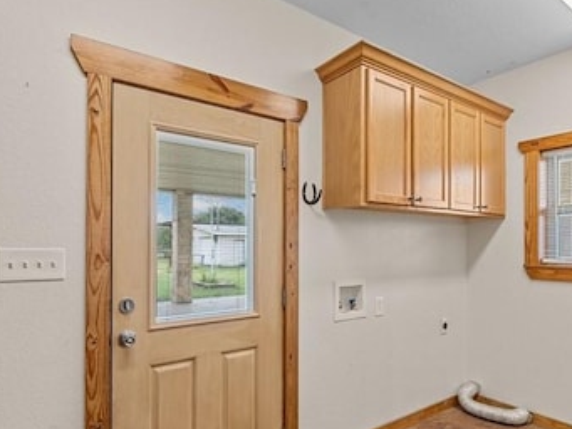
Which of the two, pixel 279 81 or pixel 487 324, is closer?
pixel 279 81

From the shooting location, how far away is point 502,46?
2.91m

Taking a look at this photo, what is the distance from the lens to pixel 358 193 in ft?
7.28

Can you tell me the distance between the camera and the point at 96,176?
163 cm

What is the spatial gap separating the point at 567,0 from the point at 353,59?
3.82ft

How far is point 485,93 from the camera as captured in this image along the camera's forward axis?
347 cm

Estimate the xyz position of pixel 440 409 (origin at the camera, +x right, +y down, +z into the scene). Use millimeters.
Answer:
(1195, 1538, 3050)

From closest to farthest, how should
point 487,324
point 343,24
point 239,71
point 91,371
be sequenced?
point 91,371 → point 239,71 → point 343,24 → point 487,324

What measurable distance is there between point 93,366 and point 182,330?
401 mm

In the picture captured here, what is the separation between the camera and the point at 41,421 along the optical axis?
56.7 inches

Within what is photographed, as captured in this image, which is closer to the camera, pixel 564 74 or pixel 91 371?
pixel 91 371

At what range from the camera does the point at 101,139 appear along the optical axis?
5.43ft

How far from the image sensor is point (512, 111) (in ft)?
10.6

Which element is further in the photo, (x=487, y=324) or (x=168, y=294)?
(x=487, y=324)

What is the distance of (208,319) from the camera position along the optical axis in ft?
6.22

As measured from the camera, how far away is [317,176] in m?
2.40

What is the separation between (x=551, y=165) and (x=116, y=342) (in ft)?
10.3

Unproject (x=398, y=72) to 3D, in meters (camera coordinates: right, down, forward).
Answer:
(0.64, -0.81, 2.45)

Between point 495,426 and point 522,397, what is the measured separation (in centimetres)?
35

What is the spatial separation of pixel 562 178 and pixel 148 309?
2.98 m

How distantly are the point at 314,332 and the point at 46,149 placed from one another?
1.64m

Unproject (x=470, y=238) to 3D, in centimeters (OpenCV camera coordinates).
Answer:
(154, 23, 344)

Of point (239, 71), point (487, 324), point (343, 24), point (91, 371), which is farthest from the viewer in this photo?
point (487, 324)
